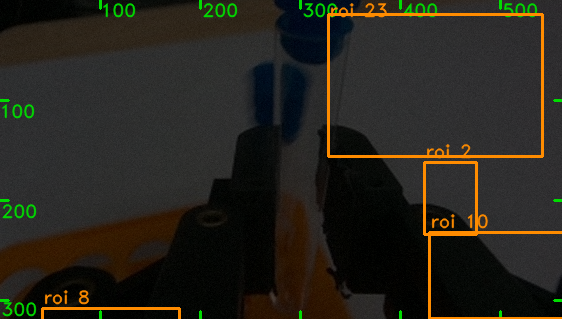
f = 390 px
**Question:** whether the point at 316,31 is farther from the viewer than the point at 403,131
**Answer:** No.

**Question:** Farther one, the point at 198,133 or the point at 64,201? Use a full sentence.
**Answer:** Between the point at 198,133 and the point at 64,201, the one lying at greater depth is the point at 198,133.

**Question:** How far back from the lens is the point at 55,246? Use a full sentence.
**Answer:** The estimated depth of the point at 55,246 from the camera is 140 millimeters.

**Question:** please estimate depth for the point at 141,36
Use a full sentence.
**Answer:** The distance from the camera to the point at 141,36 is 345 millimeters.

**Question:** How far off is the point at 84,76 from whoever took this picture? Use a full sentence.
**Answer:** The distance from the camera to the point at 84,76 is 276 millimeters.

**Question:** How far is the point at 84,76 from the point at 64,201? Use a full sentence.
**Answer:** The distance separating the point at 84,76 and the point at 64,201 is roughly 111 millimeters.

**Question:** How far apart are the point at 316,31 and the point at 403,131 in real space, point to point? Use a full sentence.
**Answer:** Taking depth into account, the point at 316,31 and the point at 403,131 are 210 millimeters apart.

